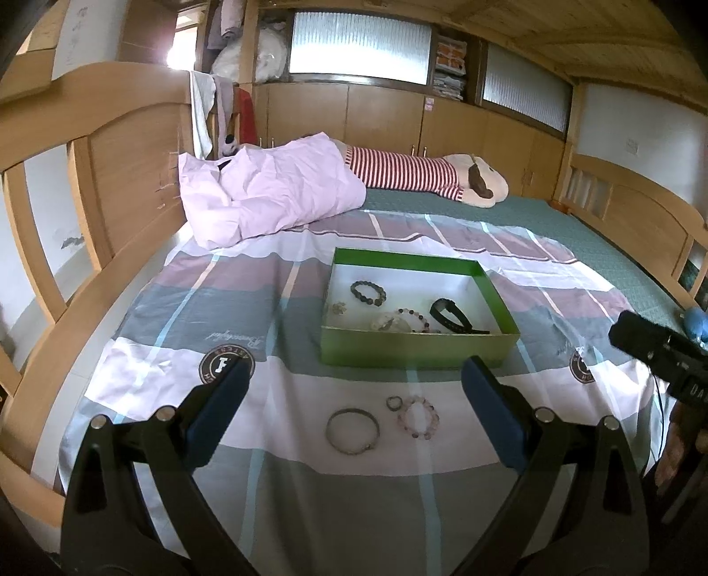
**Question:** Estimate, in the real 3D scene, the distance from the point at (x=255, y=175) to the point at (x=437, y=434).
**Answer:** 70.0 cm

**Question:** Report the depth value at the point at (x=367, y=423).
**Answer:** 28.6 cm

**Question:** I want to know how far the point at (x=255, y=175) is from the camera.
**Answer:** 65.3 cm

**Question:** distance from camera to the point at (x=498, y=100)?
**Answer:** 113.9 cm

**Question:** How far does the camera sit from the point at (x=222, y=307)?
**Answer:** 42.5 cm

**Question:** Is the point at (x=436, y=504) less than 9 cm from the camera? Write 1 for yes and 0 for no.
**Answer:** 0

